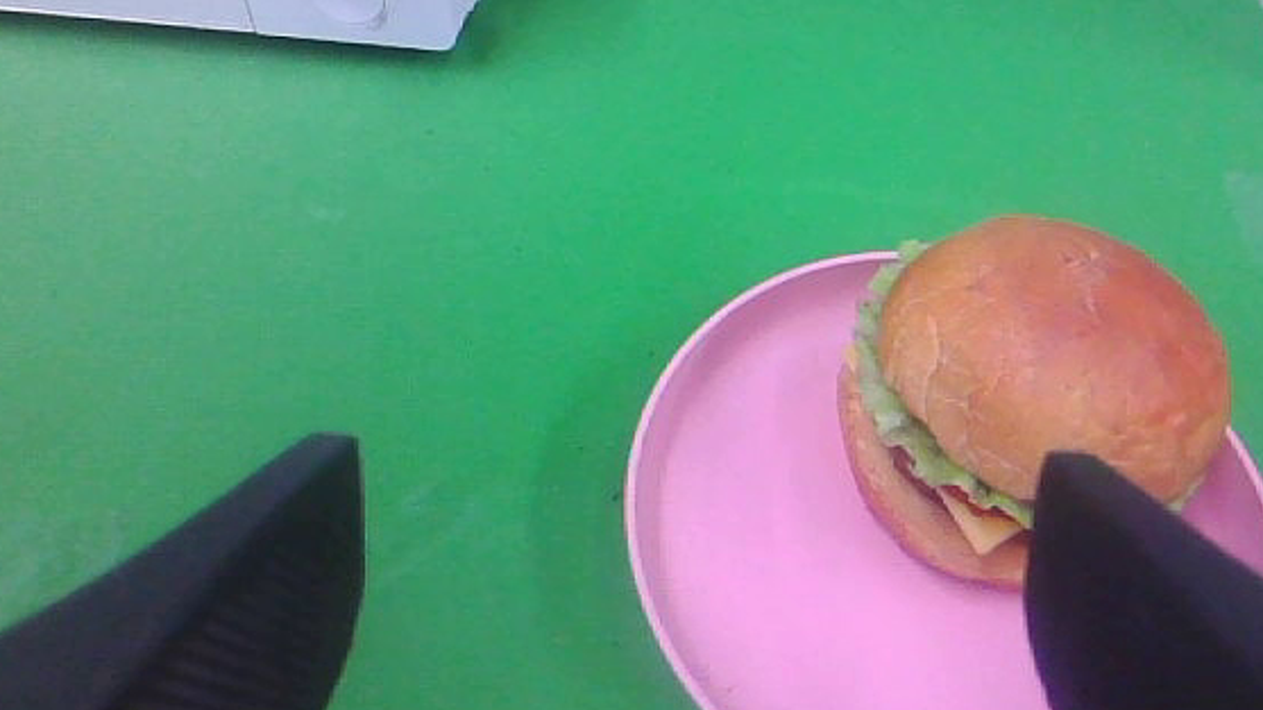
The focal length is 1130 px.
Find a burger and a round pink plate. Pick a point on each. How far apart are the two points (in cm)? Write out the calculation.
Burger: pixel (1032, 382), depth ≈ 31.1 cm
Round pink plate: pixel (756, 595), depth ≈ 36.6 cm
Difference in the image plane ≈ 10.6 cm
Depth difference = 36.6 - 31.1 = 5.5 cm
Total distance = √(difference in the image plane² + depth difference²) = √(10.6² + 5.5²) = 11.9 cm
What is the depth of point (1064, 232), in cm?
34.1
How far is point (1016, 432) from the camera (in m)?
0.313
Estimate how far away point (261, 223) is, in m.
0.465
